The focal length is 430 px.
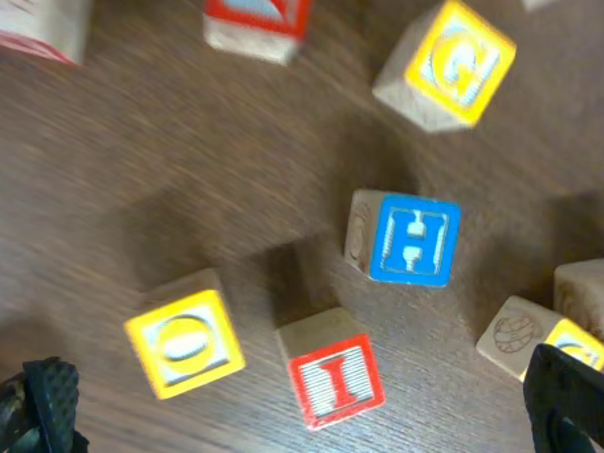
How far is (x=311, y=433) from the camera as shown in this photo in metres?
0.187

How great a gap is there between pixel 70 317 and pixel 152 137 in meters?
0.075

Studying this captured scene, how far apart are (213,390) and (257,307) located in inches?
1.53

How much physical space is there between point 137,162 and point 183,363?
75mm

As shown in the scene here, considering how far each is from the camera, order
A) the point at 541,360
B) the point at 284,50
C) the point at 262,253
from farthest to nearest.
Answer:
the point at 262,253
the point at 284,50
the point at 541,360

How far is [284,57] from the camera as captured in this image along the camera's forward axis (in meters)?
0.158

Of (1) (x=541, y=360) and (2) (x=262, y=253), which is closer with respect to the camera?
(1) (x=541, y=360)

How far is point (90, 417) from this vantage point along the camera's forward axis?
16.7 centimetres

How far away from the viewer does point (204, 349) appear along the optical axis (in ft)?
0.462

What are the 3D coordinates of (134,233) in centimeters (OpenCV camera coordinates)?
(-6.4, 0.3, 16.1)

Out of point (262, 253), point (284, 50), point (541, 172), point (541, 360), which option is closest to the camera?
point (541, 360)

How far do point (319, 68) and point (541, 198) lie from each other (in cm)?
11.5

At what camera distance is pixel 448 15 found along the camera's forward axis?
14.3 cm

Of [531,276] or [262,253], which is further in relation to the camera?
[531,276]

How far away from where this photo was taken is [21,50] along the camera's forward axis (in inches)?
5.65

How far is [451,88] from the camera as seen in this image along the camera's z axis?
0.146 m

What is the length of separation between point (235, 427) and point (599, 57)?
22.6 centimetres

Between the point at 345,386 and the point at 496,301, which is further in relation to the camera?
the point at 496,301

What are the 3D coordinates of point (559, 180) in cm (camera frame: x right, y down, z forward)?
(11.6, -2.1, 19.6)

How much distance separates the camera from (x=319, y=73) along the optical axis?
0.168 m

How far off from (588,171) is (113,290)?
0.212 meters

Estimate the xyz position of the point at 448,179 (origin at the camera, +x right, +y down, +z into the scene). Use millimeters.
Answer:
(62, -20, 185)

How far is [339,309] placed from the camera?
0.583ft
